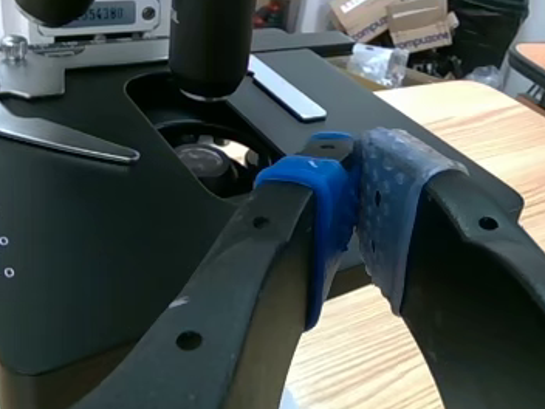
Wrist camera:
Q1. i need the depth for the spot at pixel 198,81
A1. I'd estimate 16.1 cm.

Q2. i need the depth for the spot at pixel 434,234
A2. I'd estimate 10.6 cm.

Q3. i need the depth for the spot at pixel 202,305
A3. I'd estimate 8.1 cm.

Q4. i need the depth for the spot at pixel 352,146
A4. I'd estimate 13.1 cm.

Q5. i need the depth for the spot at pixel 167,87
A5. I'd estimate 20.6 cm.

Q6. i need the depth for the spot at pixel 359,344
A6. I'd estimate 35.4 cm.

